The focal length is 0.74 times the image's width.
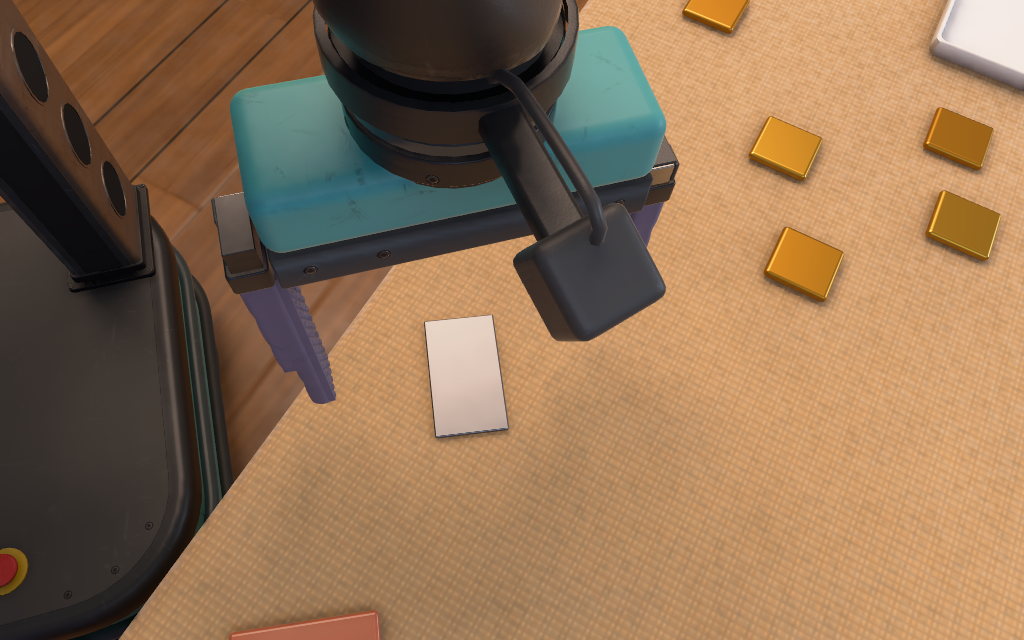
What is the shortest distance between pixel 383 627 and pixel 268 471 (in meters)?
0.099

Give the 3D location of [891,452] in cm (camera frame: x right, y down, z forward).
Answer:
(20.7, 7.2, 41.7)

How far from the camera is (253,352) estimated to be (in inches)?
47.33

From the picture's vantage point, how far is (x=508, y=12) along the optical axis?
0.536ft

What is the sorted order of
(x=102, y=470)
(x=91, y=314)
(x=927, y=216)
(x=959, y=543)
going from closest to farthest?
(x=959, y=543)
(x=927, y=216)
(x=102, y=470)
(x=91, y=314)

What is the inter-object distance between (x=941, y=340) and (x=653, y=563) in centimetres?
22.3

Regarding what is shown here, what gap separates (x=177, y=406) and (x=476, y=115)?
802 millimetres

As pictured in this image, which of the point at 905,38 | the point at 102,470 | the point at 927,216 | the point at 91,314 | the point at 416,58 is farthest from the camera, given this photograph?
the point at 91,314

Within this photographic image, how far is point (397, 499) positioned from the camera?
0.392m

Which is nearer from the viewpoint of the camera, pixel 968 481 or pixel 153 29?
pixel 968 481

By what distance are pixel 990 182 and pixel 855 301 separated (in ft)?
0.472

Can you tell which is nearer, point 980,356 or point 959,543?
point 959,543

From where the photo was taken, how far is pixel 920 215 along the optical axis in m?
0.491

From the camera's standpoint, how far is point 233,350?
47.33 inches

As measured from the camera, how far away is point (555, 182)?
0.592 ft

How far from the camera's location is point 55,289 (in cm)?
93.5

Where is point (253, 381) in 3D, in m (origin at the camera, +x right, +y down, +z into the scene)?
(-0.400, 0.095, 1.180)

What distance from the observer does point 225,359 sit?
3.919 feet

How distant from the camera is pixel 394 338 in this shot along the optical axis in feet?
1.421

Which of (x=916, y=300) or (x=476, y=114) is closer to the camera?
(x=476, y=114)

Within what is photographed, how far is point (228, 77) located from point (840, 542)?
55.17 inches

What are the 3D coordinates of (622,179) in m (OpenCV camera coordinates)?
(0.036, -0.046, 0.251)

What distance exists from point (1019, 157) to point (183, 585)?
1.887 feet
